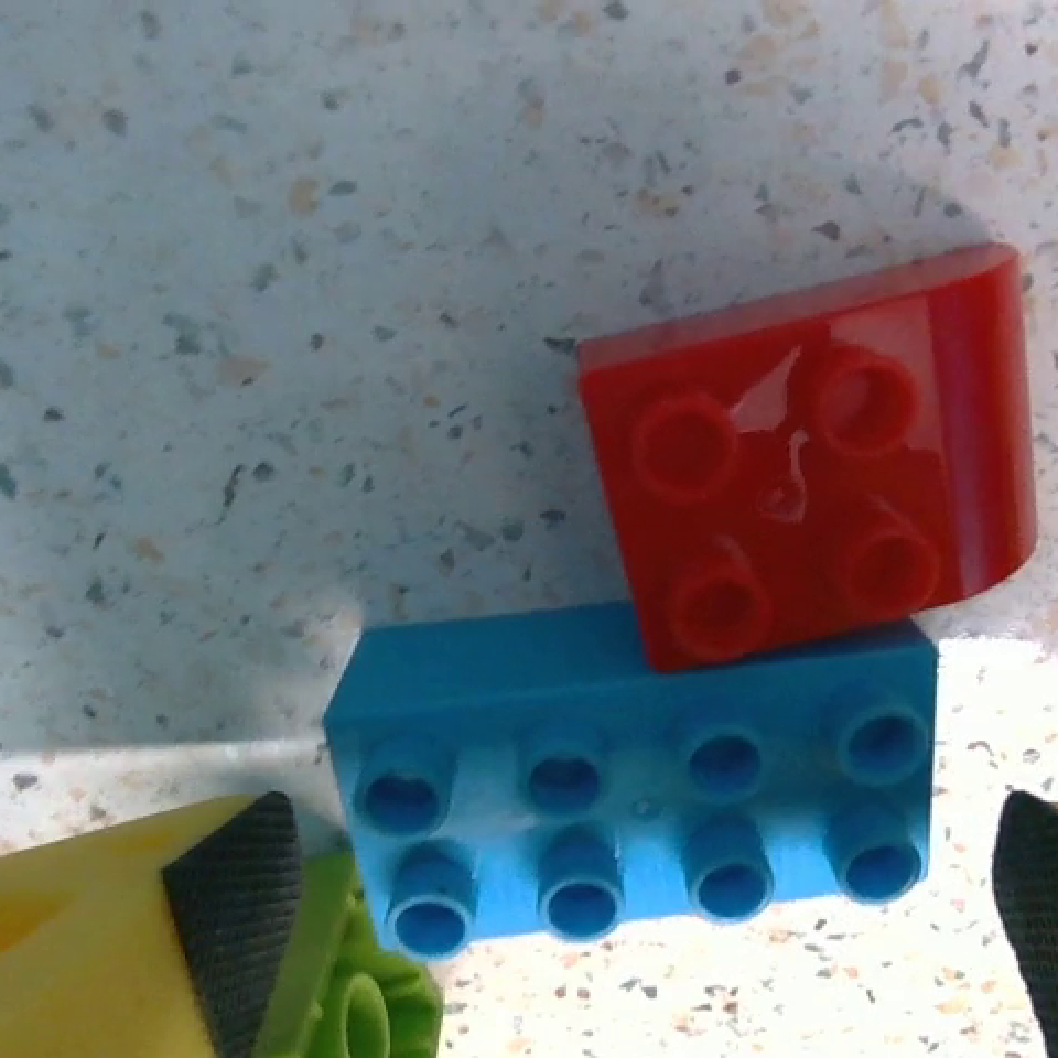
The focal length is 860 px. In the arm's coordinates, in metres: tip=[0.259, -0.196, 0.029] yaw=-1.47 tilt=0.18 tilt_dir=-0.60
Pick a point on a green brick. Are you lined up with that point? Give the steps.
Green brick: pixel (362, 1003)
Going straight down, the gripper lands at: (647, 839)
Gap right in the picture ≈ -0.035 m
Gap up in the picture ≈ -0.027 m
Picture right, in the arm's axes = (cos(yaw), sin(yaw)) = (cos(-1.47), sin(-1.47)) = (0.101, -0.995)
Picture up, in the arm's axes = (-sin(yaw), cos(yaw)) = (0.995, 0.101)
Move = gap right × picture right + gap up × picture up = -0.035 × (0.101, -0.995) + (-0.027) × (0.995, 0.101) = (-0.030, 0.032) m
New position = tip + move = (0.259, -0.196) + (-0.030, 0.032) = (0.229, -0.164) m
Length of the move = √((-0.030)² + 0.032²) = 0.044 m
Lined up (within 0.02 m)? 0.044 ≥ 0.02, so no
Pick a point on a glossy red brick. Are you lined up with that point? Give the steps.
Glossy red brick: pixel (814, 452)
Going straight down, the gripper lands at: (647, 839)
Gap right in the picture ≈ 0.015 m
Gap up in the picture ≈ 0.043 m
Picture right, in the arm's axes = (cos(yaw), sin(yaw)) = (cos(-1.47), sin(-1.47)) = (0.101, -0.995)
Picture up, in the arm's axes = (-sin(yaw), cos(yaw)) = (0.995, 0.101)
Move = gap right × picture right + gap up × picture up = 0.015 × (0.101, -0.995) + 0.043 × (0.995, 0.101) = (0.044, -0.011) m
New position = tip + move = (0.259, -0.196) + (0.044, -0.011) = (0.303, -0.207) m
Length of the move = √(0.044² + (-0.011)²) = 0.045 m
Lined up (within 0.02 m)? 0.045 ≥ 0.02, so no
